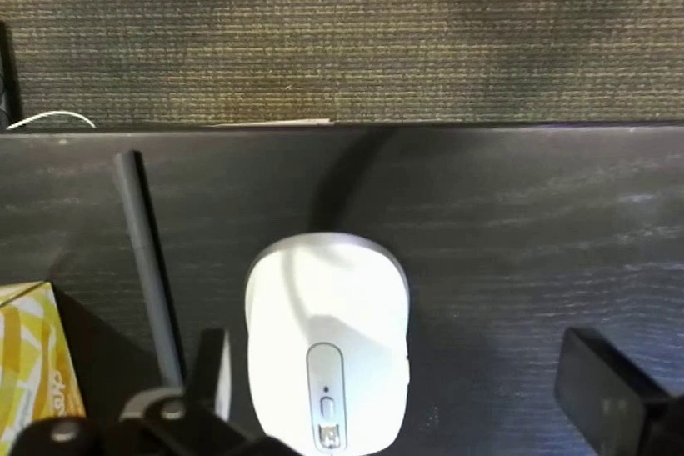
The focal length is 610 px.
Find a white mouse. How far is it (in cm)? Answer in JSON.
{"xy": [325, 284], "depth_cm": 21.0}
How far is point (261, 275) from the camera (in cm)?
21.9
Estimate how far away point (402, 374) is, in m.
0.223
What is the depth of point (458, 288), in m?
0.239
